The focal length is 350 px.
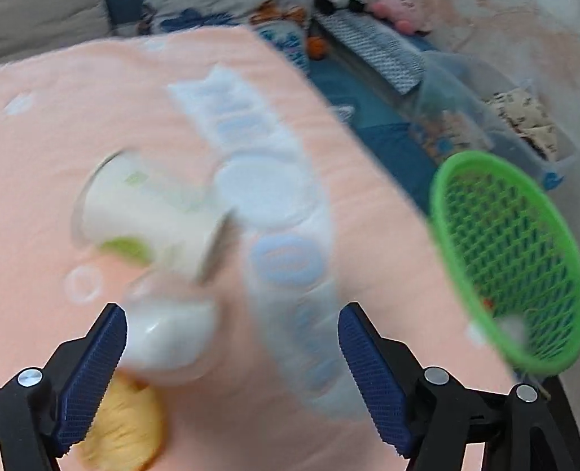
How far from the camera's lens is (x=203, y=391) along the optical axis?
182mm

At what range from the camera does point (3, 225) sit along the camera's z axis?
0.21 metres

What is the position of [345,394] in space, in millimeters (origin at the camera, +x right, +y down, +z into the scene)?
(37, 98, 199)

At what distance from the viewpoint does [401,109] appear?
0.97m

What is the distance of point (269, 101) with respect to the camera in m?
0.37

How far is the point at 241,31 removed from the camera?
0.46 meters

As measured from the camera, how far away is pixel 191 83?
36.2 centimetres

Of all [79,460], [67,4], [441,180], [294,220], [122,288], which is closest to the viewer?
[79,460]

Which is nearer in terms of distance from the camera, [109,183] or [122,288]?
[109,183]

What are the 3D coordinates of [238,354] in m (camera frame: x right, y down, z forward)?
(-0.029, 0.072, 0.201)

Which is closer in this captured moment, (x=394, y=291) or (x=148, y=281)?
(x=148, y=281)

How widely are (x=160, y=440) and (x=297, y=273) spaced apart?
14.2cm

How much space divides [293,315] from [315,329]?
0.02m

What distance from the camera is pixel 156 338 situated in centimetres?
16.1

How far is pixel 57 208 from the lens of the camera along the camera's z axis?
228 mm

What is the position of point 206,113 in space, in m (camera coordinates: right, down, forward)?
(-0.083, -0.126, 0.333)

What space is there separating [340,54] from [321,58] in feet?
0.23

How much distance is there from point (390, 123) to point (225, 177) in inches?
31.26

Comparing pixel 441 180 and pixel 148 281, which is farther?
pixel 441 180

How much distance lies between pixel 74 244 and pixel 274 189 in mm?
165

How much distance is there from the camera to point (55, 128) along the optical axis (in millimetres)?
279

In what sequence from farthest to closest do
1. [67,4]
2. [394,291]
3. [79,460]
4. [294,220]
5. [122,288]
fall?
[67,4] > [294,220] > [394,291] > [122,288] > [79,460]

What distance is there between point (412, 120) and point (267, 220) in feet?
2.58
